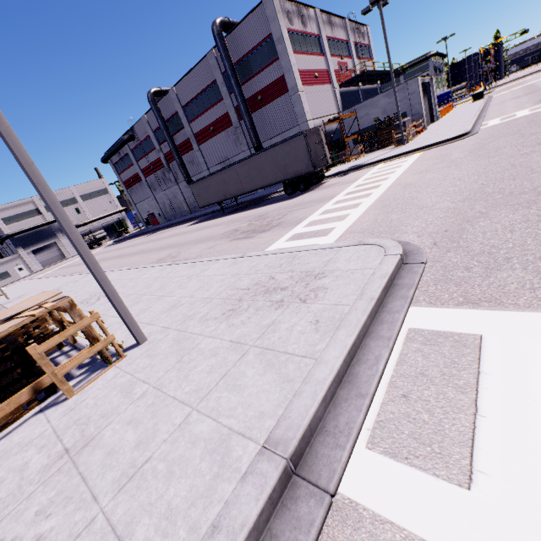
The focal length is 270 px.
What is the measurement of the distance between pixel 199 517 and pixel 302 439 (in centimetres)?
110

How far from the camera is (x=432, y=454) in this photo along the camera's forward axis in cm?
240

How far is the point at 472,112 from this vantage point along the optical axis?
2619 centimetres

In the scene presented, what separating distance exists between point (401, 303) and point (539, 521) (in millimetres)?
2789

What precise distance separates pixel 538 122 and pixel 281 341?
17.6m

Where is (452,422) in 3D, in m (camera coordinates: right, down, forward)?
(1.73, 1.44, 2.57)

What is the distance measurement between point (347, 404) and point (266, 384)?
1026 mm

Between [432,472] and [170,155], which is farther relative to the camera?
[170,155]

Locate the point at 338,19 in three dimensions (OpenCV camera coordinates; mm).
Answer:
(8074, -29737, 32094)

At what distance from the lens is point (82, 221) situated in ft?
220

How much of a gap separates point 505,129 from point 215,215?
2444cm

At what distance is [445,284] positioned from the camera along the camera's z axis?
4477 mm

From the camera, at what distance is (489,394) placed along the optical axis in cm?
268

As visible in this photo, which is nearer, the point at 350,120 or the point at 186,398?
the point at 186,398

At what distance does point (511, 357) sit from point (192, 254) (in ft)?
45.0

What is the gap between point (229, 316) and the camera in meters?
5.67

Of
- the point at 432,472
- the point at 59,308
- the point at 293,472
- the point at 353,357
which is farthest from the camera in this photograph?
the point at 59,308

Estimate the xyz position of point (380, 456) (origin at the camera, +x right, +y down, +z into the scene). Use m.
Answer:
(1.03, 1.74, 2.53)

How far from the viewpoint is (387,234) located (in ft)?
23.9

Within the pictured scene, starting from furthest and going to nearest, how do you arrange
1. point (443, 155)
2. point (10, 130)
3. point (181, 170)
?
point (181, 170) > point (443, 155) > point (10, 130)

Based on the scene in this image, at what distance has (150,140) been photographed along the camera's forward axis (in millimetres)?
40812

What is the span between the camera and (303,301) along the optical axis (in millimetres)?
5133

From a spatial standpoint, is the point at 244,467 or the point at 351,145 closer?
the point at 244,467
